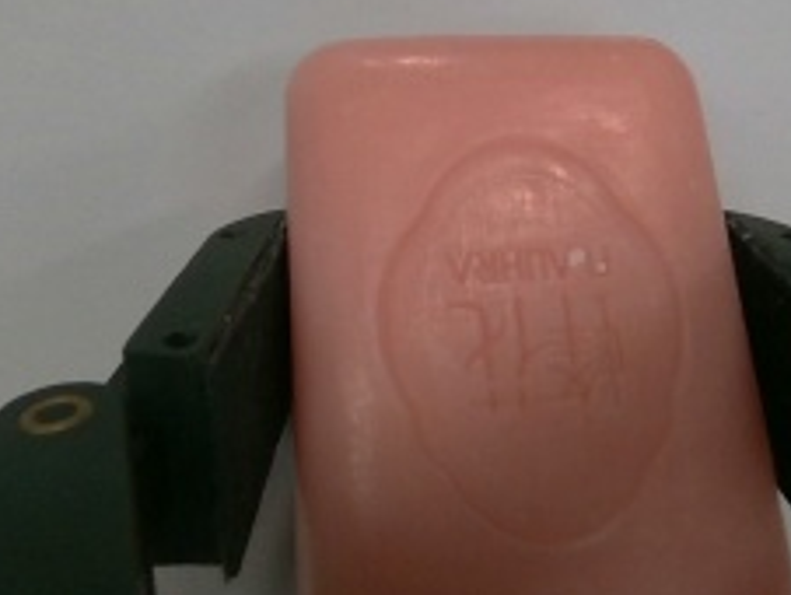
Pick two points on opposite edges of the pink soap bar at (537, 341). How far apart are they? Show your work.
Physical span ≈ 4.9 cm
Edge pixels: (296, 348), (744, 336)
Span in pixels = √((744 - 296)² + (348 - 336)²) = 448 px
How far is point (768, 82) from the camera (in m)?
0.13
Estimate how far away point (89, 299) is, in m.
0.11
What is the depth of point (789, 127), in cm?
12.5
